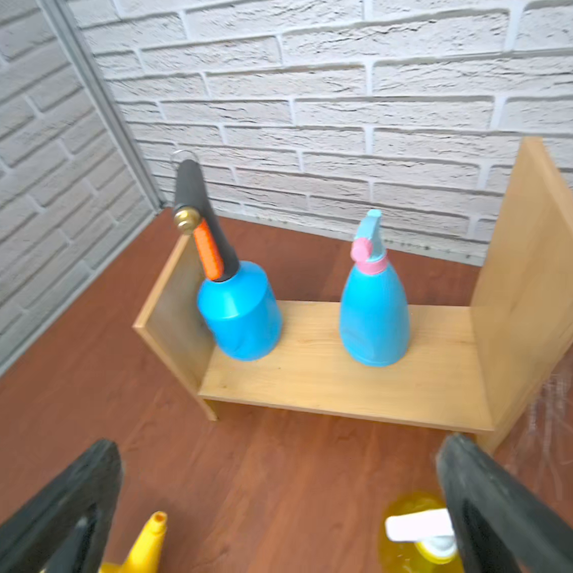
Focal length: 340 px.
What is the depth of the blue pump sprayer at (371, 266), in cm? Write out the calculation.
Actual span ≈ 18.3 cm
Edge pixels: (369, 211), (376, 366)
Span in the image = √((376 − 369)² + (366 − 211)²) = 155 px
Depth = focal length × actual span ÷ span in the image = 340 × 18.3 ÷ 155 = 40.1 cm
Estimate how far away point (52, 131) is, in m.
0.713
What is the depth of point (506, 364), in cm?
32.0
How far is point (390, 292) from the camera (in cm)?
36.7
